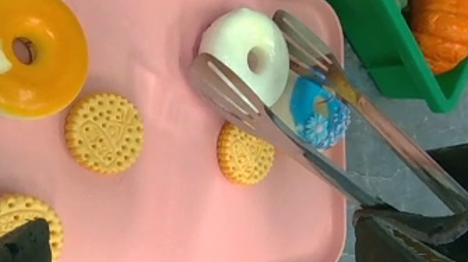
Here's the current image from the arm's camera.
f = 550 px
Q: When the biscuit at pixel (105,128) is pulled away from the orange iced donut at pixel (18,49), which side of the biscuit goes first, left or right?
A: right
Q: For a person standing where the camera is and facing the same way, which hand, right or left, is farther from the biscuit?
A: right
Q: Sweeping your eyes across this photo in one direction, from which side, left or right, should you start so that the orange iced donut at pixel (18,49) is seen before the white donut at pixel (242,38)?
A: left
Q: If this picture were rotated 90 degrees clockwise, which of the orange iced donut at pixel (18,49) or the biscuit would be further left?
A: the biscuit
